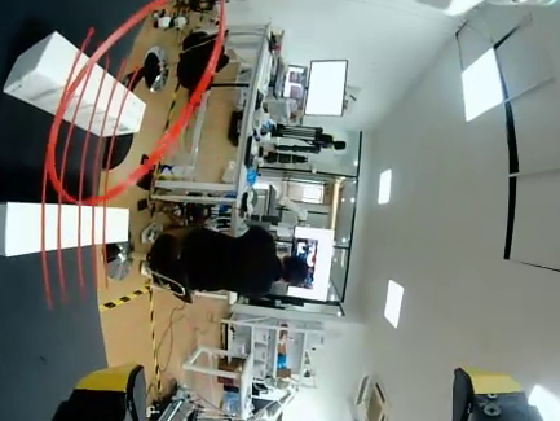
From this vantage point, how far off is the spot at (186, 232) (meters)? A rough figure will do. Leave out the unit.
1.69

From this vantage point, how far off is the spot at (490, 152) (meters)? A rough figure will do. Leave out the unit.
1.70

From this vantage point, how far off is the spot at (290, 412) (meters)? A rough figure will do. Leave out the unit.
4.30

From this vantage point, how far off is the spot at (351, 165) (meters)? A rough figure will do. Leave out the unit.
6.05

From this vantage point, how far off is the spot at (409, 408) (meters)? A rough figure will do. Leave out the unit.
2.19

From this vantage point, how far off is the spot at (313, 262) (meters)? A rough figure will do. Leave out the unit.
2.26

